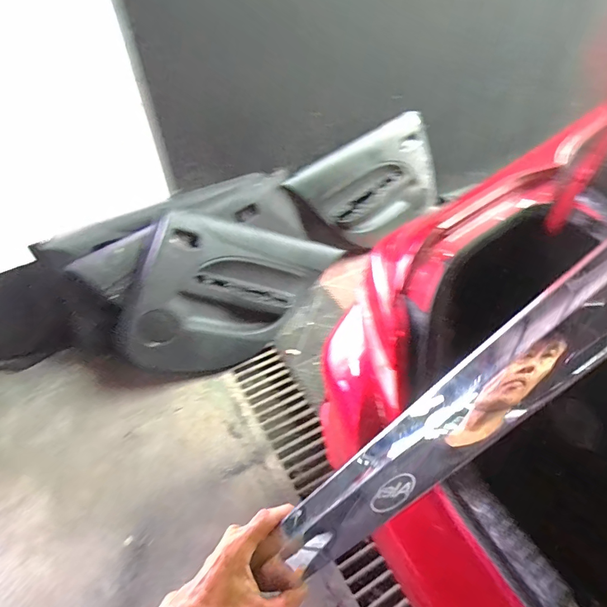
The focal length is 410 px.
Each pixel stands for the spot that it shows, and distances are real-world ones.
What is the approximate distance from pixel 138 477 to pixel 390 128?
1813 millimetres

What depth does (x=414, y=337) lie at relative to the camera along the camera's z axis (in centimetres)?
74.5

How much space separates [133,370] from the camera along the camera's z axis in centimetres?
167.1

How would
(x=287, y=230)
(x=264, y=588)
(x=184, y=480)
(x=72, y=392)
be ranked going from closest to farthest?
(x=264, y=588) < (x=184, y=480) < (x=72, y=392) < (x=287, y=230)

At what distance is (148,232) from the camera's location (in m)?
1.511

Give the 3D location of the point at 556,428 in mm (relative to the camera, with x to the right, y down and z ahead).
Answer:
(645, 318, 1008)

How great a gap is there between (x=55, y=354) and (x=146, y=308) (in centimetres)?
55.6

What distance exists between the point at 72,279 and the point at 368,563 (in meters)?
1.405

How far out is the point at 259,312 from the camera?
179.3 centimetres

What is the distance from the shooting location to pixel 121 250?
147.4cm

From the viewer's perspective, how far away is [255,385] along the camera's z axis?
69.32 inches

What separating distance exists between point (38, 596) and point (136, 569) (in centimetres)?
28.5

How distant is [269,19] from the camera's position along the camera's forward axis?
1621mm

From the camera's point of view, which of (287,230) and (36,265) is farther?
(287,230)

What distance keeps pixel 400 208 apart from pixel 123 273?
4.635 ft

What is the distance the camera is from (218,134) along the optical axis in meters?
1.642

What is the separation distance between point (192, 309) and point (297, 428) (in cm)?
62.9

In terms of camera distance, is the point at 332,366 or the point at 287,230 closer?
the point at 332,366

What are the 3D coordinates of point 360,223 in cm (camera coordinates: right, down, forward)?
(29.3, -40.9, 208.7)

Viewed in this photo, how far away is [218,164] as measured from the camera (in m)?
1.717

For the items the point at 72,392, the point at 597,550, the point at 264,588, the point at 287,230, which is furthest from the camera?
the point at 287,230

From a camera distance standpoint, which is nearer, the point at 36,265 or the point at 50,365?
the point at 36,265

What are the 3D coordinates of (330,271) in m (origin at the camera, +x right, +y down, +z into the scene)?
(0.141, -0.165, 2.079)
